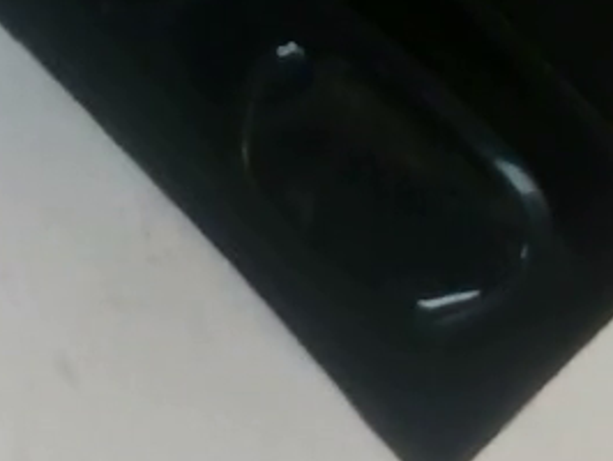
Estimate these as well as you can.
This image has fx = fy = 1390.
Seen from the camera, the spot at (x=125, y=342) lies at a depth of 11.3 inches.
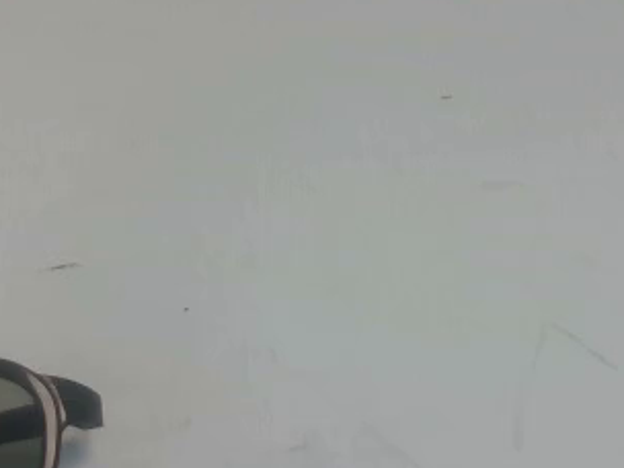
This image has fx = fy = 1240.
Seen from the camera, the spot at (x=19, y=3) lies at a depth of 20.6 inches.
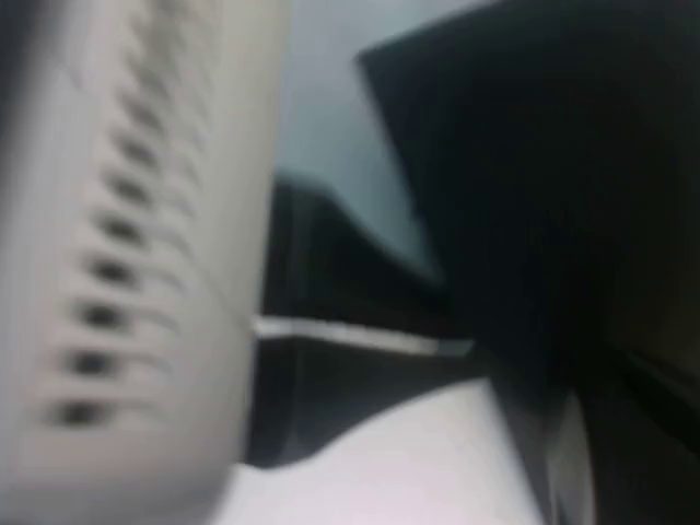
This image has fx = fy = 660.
Seen from the camera, the spot at (x=645, y=461) lies at a depth of 3.2 inches.
